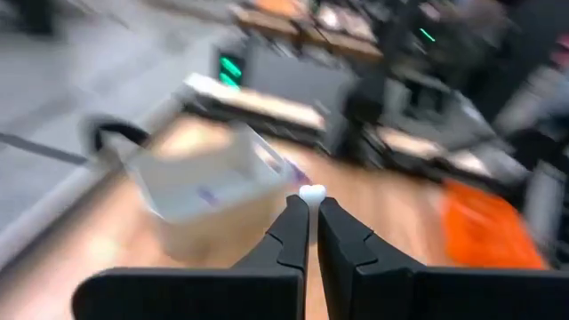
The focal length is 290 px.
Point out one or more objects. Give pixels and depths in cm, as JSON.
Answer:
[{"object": "tiny whitish trinket", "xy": [312, 193], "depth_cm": 10.2}]

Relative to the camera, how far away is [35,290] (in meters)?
0.300

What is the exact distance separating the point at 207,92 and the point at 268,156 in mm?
298

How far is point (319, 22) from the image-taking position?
1.587m

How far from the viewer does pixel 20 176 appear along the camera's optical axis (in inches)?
56.06

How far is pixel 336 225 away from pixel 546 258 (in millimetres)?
630

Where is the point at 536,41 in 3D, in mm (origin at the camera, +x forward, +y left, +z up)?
(2645, -2322, 1122)

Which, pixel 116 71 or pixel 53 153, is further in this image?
pixel 116 71

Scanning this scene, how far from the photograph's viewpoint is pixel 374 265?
5.8 cm

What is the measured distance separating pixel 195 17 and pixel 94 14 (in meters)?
1.282

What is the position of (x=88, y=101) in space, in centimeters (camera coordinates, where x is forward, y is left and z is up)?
(205.0, 142.3, 43.5)

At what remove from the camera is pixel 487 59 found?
180.7 centimetres

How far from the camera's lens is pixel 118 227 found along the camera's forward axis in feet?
1.238

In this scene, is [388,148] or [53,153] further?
[53,153]

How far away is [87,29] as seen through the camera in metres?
3.037

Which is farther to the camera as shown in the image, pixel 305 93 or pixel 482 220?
pixel 305 93

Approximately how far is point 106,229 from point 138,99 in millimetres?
2131

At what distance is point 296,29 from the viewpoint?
1482mm
